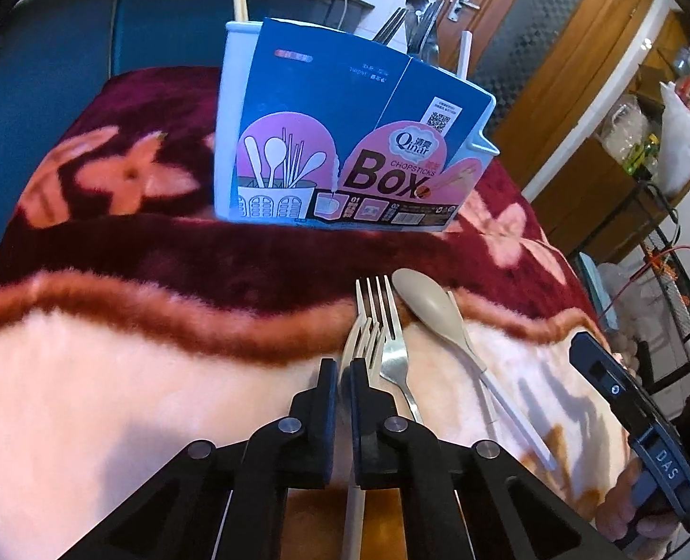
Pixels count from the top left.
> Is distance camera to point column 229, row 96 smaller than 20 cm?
yes
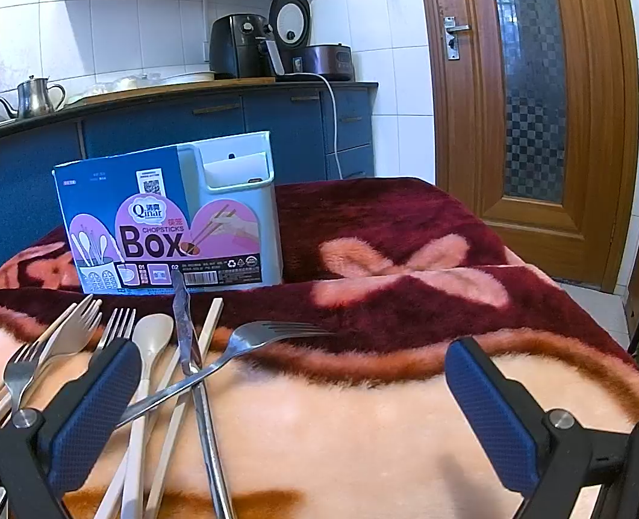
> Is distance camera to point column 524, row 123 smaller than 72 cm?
no
